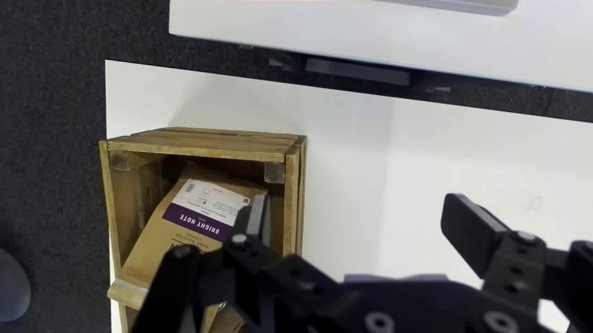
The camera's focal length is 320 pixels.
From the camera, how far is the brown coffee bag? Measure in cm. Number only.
42.2
